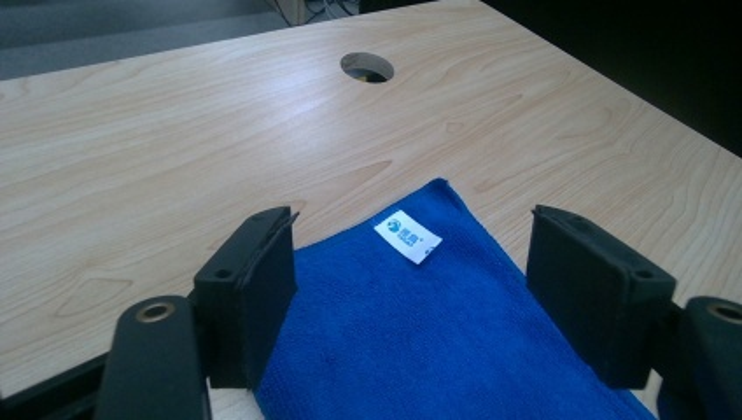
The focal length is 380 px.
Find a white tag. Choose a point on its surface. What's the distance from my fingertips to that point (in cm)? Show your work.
Where the fingertips would meet: pixel (404, 235), depth: about 11.4 cm
White tag: pixel (403, 231), depth: about 22.0 cm
Forward = object depth - fingertip depth = 22.0 - 11.4 = 10.6 cm
Right of the fingertips: about 0.9 cm
Down from the fingertips: about 0.5 cm
Total distance = sqrt(forward^2 + right^2 + down^2) = sqrt(10.6^2 + 0.9^2 + 0.5^2) = 10.6 cm
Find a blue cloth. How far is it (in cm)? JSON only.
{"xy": [426, 340], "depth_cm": 18.8}
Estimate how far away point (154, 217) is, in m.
0.207
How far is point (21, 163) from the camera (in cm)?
21.3
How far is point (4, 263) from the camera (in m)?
0.177
